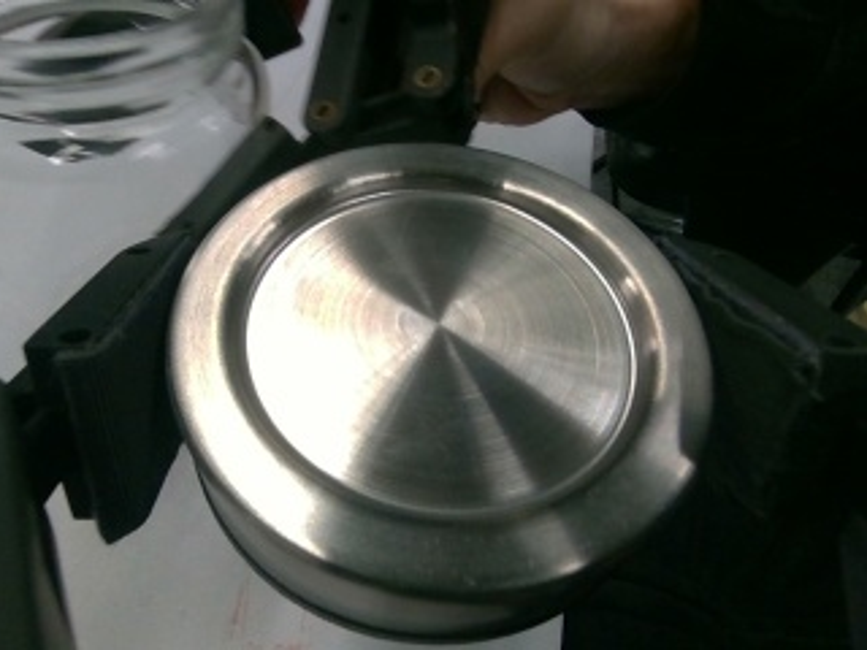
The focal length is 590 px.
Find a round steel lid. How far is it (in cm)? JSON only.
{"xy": [442, 380], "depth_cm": 7.9}
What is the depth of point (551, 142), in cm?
38.6
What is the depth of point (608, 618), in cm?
20.3
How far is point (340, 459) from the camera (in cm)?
7.2
